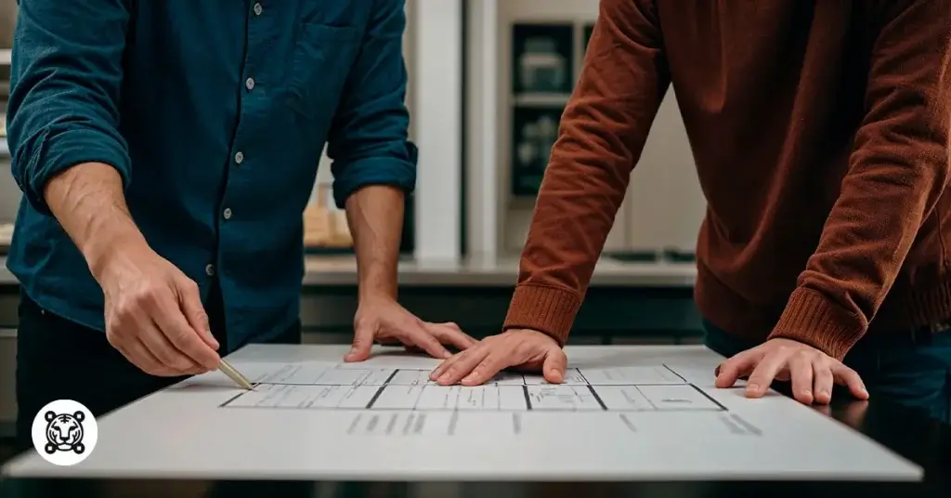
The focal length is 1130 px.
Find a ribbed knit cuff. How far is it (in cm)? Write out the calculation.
Pixel: (819, 323)
Opposite edges: (783, 311), (860, 337)
Span in pixels = √((860 - 783)² + (337 - 311)²) = 81 px
Actual span ≈ 9.5 cm
Depth = focal length · actual span / span in pixels = 1130 · 9.5 / 81 = 132.5 cm
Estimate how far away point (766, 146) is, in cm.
154.3
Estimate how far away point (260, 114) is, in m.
1.62
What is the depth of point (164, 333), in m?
1.23
